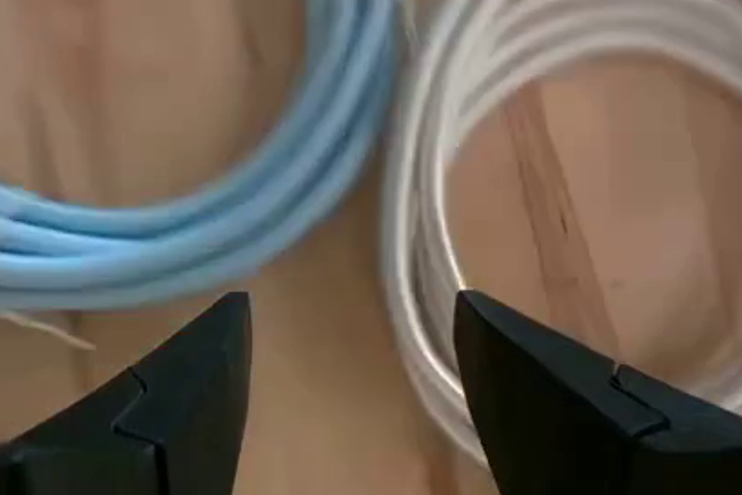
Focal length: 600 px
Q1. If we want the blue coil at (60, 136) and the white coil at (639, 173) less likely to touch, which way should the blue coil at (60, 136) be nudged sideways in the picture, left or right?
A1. Left

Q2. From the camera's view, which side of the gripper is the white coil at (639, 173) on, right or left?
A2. Right

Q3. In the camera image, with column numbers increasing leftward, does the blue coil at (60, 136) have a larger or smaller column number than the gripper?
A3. Larger

